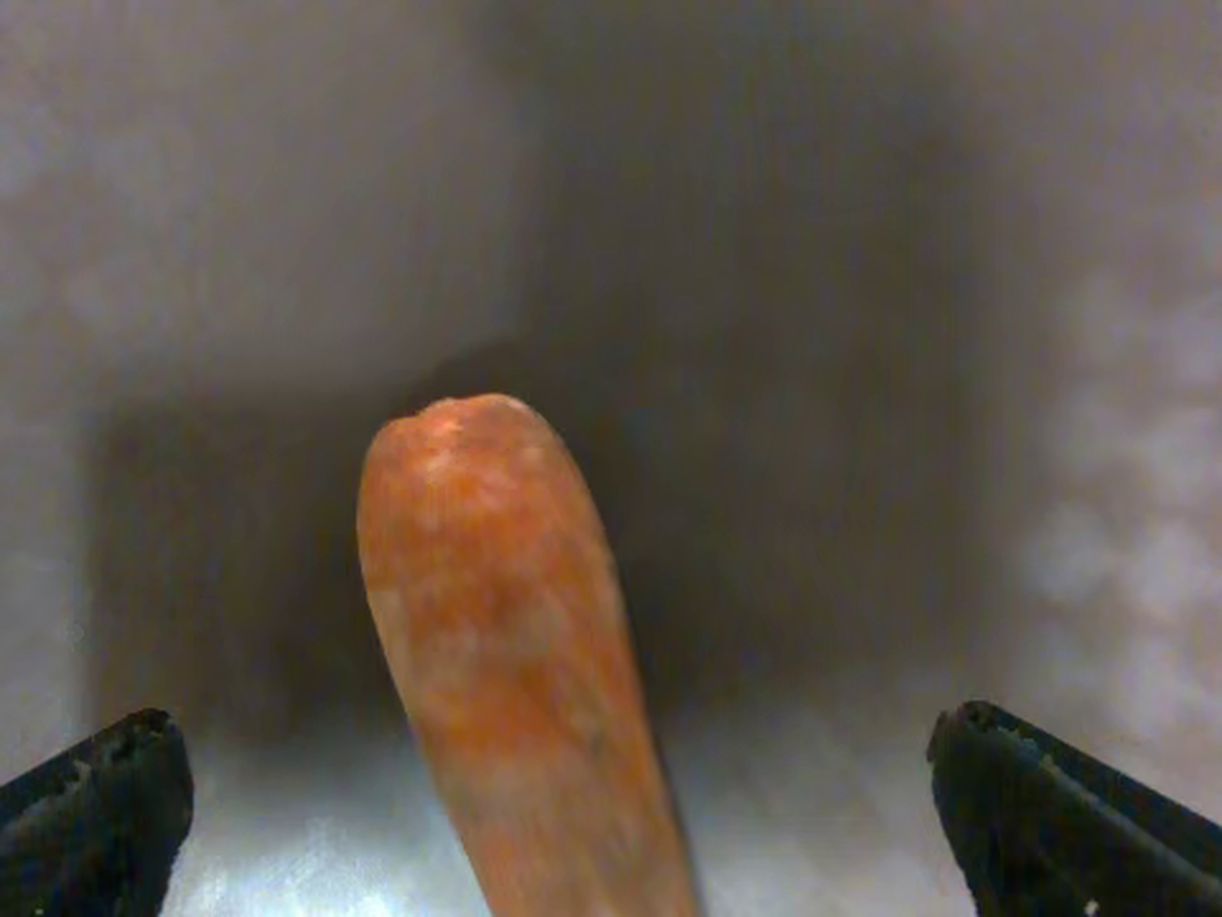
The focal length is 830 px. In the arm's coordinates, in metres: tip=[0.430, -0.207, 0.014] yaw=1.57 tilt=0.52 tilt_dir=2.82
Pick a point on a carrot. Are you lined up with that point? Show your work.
Carrot: at (497, 635)
Where the gripper would land: (548, 752)
Gap right in the picture: about -0.006 m
Gap up in the picture: about 0.014 m
Picture right, in the arm's axes = (cos(yaw), sin(yaw)) = (cos(1.57), sin(1.57)) = (0.001, 1.000)
Picture up, in the arm's axes = (-sin(yaw), cos(yaw)) = (-1.000, 0.001)
Move = gap right * picture right + gap up * picture up = -0.006 * (0.001, 1.000) + 0.014 * (-1.000, 0.001) = (-0.014, -0.006) m
Goal = tip + move = (0.430, -0.207) + (-0.014, -0.006) = (0.416, -0.213) m
Distance to move = sqrt((-0.014)^2 + (-0.006)^2) = 0.015 m
Lined up (within 0.02 m)? 0.015 < 0.02, so yes
